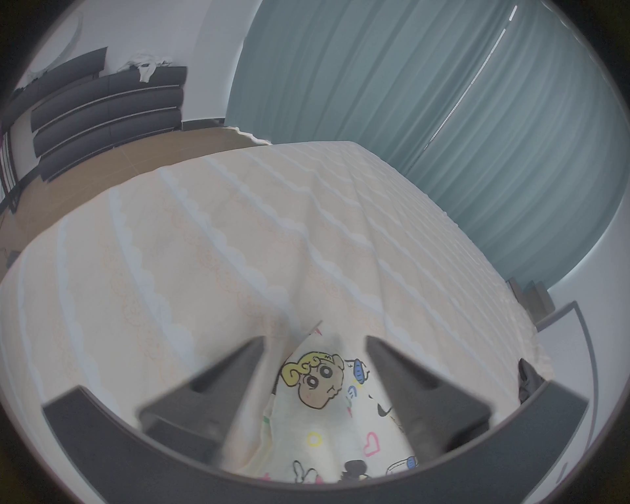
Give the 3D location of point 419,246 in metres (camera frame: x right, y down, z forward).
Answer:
(0.216, -0.012, 0.317)

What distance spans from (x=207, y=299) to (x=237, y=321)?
0.029m

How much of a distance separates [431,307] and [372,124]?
1.123m

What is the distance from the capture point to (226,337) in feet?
0.341

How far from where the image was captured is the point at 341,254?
0.665 feet

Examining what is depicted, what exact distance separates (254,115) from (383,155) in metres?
1.170

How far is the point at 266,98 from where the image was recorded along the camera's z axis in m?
1.071

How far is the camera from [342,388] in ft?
0.358

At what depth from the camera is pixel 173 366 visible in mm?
77

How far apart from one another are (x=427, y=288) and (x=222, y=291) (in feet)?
0.924

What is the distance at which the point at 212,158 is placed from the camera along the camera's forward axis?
0.760 ft

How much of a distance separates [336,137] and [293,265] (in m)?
1.205

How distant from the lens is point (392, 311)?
0.180 meters

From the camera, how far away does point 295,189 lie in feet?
0.830

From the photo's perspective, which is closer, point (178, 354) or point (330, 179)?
point (178, 354)

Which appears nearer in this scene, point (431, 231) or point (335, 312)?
point (335, 312)

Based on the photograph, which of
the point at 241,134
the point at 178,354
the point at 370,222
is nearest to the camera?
the point at 178,354

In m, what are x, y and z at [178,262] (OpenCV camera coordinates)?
(-0.115, 0.009, 0.120)

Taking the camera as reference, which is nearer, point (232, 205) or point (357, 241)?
point (232, 205)

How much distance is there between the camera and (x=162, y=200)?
5.80 inches

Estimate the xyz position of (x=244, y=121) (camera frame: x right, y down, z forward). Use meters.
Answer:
(-0.650, -1.227, 1.281)

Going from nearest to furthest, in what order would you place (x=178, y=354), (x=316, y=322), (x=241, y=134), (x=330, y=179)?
(x=178, y=354) < (x=316, y=322) < (x=330, y=179) < (x=241, y=134)

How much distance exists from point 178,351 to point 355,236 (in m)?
0.232
